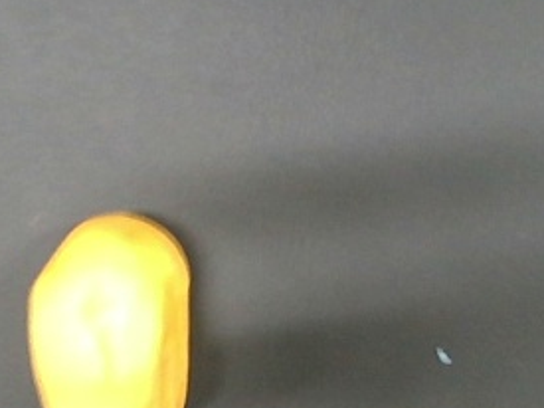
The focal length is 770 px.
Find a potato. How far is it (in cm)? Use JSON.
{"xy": [113, 339], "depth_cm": 26.9}
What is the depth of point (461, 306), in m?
0.321
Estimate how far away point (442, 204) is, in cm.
31.2
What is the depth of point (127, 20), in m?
0.292
